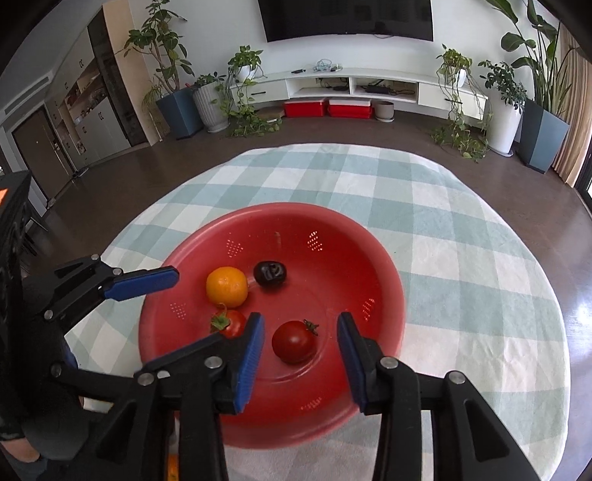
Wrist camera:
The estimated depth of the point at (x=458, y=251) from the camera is 21.1 cm.
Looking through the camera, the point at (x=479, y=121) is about 124.2 cm away.
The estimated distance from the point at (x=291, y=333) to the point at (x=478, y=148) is 178.3 cm.
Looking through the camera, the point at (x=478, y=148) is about 117.3 cm away.
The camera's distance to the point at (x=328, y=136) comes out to 151.0 cm.
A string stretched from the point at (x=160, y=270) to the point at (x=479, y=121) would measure 211.9 cm.
